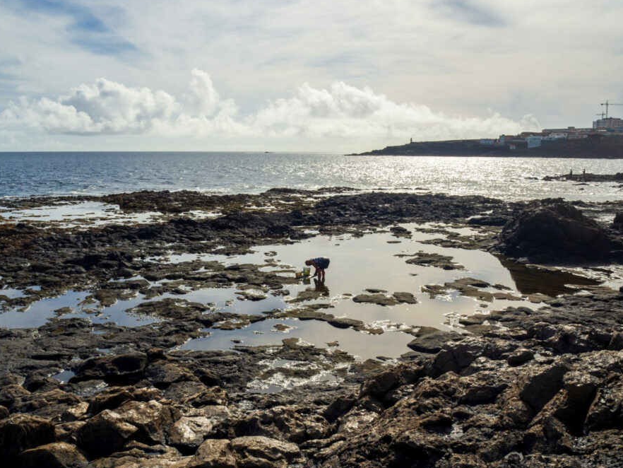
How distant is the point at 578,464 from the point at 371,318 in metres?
10.9

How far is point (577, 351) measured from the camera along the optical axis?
9744mm

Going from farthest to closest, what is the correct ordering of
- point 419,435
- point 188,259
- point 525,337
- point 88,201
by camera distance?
point 88,201 > point 188,259 > point 525,337 > point 419,435

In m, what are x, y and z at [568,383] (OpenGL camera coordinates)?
(3.93, -2.28, -7.18)

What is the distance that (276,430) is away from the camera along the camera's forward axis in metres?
8.42

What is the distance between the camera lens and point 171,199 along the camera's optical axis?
54.2 m

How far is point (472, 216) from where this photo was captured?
44.5 meters

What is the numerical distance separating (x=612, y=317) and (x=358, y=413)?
11189 millimetres

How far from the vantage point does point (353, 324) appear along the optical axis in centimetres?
1585

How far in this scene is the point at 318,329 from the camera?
15.7m

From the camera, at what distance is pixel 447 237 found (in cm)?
3290

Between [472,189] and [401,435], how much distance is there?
2996 inches

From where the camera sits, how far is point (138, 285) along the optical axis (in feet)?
66.6

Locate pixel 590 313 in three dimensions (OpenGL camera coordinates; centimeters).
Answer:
(951, -271, -1599)

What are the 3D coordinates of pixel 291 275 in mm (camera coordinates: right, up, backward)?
(-981, -2005, -22631)

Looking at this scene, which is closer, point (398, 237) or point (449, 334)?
point (449, 334)

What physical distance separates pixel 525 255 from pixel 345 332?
1559cm

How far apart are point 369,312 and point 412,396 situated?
8788 mm

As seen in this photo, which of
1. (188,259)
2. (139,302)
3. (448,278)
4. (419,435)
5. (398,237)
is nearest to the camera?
(419,435)

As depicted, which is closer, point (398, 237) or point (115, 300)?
point (115, 300)

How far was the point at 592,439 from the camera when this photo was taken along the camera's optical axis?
6.13 metres

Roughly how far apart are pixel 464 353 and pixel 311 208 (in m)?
36.7

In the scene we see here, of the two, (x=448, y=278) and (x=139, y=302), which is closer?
(x=139, y=302)
